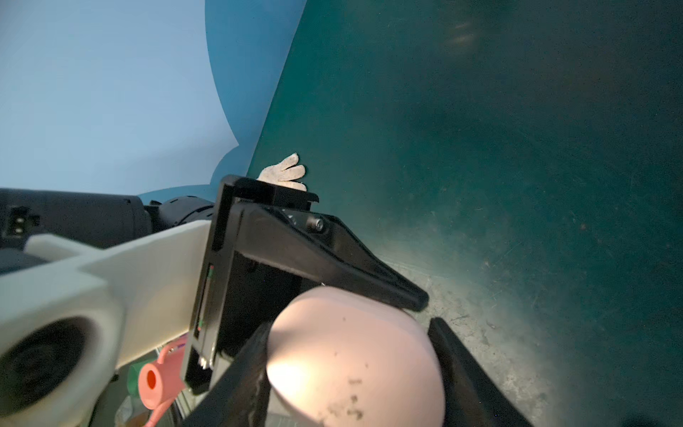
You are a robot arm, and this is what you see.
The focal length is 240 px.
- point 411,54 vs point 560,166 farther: point 411,54
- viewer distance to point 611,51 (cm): 29.1
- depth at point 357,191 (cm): 46.7
